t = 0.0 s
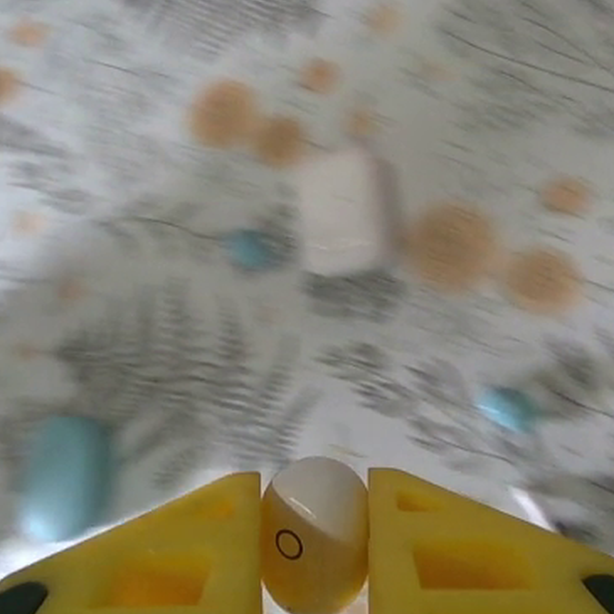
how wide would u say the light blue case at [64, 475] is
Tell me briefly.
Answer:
The light blue case at [64, 475]: about 45 mm.
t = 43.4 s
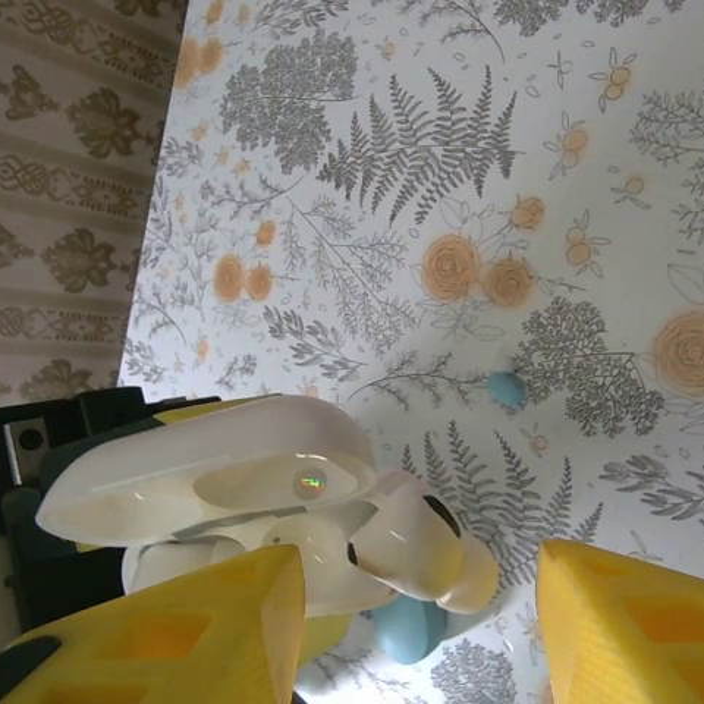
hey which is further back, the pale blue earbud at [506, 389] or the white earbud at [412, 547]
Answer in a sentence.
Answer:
That would be the pale blue earbud.
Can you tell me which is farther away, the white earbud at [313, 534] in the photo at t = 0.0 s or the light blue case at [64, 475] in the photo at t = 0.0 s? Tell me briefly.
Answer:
Looks like the light blue case.
